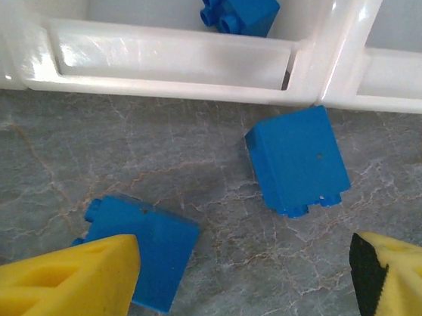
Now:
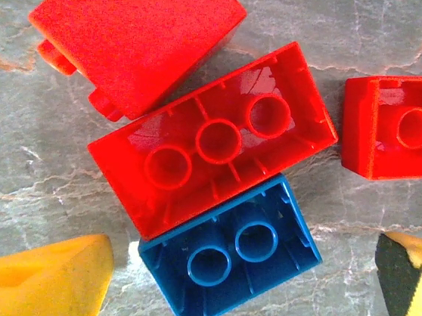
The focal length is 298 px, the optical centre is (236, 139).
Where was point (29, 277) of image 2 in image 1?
on the gripper
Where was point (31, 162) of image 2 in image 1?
out of view
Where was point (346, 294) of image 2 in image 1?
out of view
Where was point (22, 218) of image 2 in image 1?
out of view
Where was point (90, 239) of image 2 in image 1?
on the gripper
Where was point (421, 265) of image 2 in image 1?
on the gripper
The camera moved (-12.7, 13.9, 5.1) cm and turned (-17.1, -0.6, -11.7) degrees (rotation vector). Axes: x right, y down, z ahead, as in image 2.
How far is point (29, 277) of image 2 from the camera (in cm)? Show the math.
In image 1: it moves with the camera, so can't triangulate
Estimated depth ≈ 6.7 cm
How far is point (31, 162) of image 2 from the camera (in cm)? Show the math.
In image 1: out of view, so can't triangulate
Estimated depth ≈ 9.7 cm
